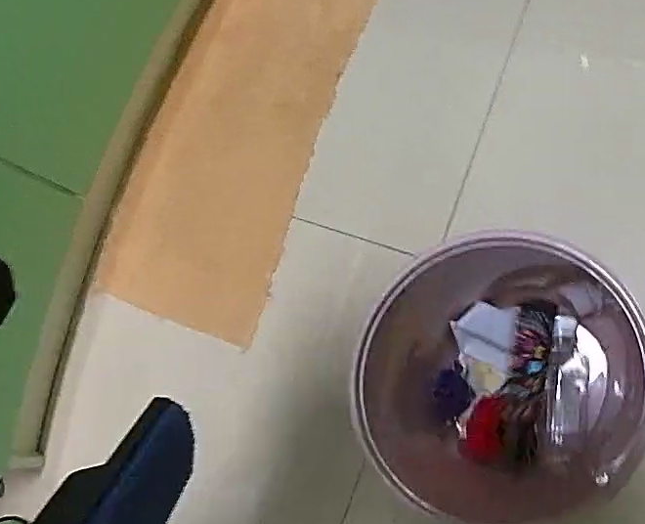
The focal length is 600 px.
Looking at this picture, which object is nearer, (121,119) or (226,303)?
(226,303)

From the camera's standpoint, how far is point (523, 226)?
1.938 feet

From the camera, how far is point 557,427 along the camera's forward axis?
1.630 feet

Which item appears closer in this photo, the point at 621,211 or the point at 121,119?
the point at 621,211

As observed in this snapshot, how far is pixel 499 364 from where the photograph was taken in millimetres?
521

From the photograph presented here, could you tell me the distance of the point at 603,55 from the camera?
0.59m

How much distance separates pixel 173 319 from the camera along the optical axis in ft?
2.48

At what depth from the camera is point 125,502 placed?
0.09m

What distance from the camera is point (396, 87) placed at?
0.69 metres

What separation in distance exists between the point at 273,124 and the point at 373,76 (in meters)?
0.14

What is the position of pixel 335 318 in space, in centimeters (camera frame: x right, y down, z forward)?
(1.4, 6.2, 66.1)

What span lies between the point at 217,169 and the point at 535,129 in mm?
404

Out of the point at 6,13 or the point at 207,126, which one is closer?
the point at 6,13

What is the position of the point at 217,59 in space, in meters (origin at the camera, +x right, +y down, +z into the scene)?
(-0.158, -0.287, 0.818)

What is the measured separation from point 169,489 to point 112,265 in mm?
767

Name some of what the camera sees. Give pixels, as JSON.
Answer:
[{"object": "round pink waste basket", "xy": [625, 441]}]

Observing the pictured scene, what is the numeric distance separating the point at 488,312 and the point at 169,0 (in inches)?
24.30

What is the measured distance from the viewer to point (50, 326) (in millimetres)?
788
